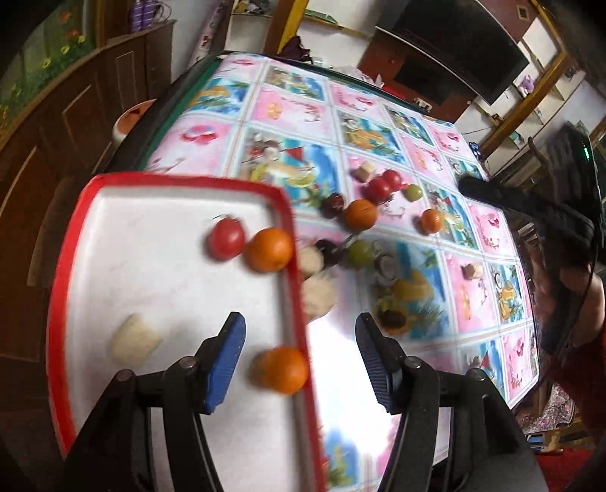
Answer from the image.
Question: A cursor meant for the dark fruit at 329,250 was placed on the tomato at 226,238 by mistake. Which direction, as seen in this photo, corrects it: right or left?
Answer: right

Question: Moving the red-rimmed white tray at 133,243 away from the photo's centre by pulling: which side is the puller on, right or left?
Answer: left

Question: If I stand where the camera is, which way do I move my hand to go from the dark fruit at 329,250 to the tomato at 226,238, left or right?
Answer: left

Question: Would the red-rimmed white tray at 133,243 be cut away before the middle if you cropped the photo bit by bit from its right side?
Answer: no

